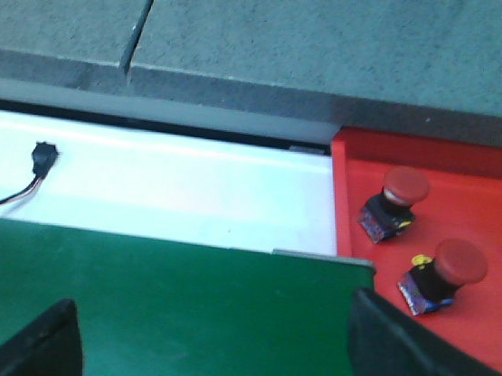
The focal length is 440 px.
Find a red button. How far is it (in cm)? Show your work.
Pixel: (460, 264)
Edge pixels: (460, 239), (460, 285)
Size in pixels = 285 − 239 = 46 px
Real size ≈ 3.5 cm
Depth = focal length × real size / size in pixels = 440 × 3.5 / 46 = 33.5 cm
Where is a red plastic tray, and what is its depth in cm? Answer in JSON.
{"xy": [462, 205], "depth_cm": 46.2}
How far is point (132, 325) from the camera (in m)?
0.301
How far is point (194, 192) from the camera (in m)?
0.452
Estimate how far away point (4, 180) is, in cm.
44.7
